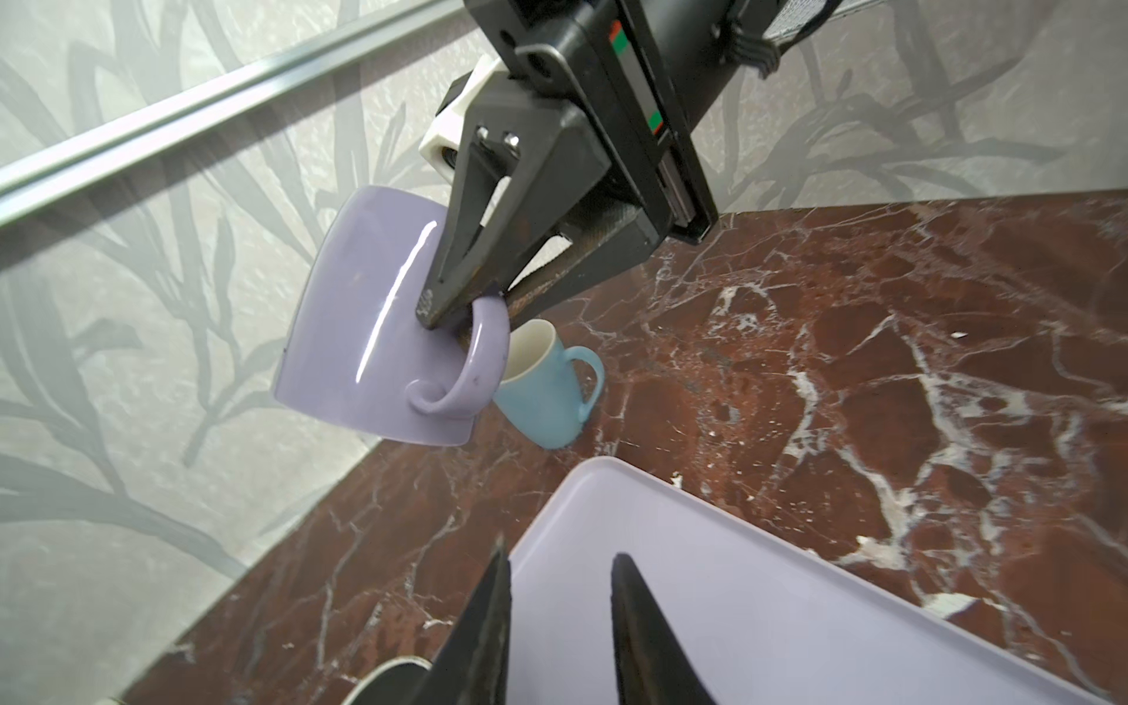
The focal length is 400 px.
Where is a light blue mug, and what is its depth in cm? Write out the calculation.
Location: (540, 390)
Endpoints: (516, 428), (569, 347)
Size in pixels = √((569 − 516)² + (428 − 347)²) = 97 px
Real size ≈ 9.2 cm
Distance = focal length × real size ÷ size in pixels = 400 × 9.2 ÷ 97 = 37.9 cm
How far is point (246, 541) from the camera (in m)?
0.503
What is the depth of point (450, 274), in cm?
13.2
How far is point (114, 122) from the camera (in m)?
0.358
